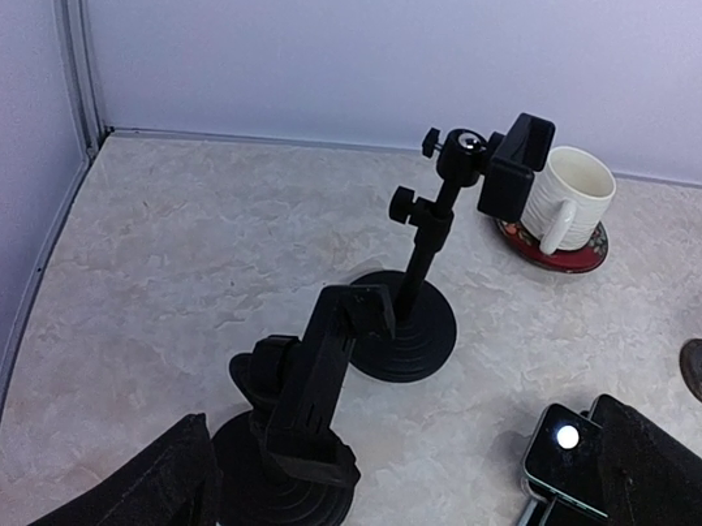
how far to the phone at pixel x=561, y=455 from the fingertips
Use cm. Roughly is fine. Digits only.
Answer: 28
how far to the black pole stand at pixel x=509, y=160 from the fingertips
Use cm. Roughly is fine. Digits only.
Answer: 17
how far to the red saucer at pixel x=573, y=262 from the fingertips
Use cm. Roughly is fine. Digits only.
Answer: 45
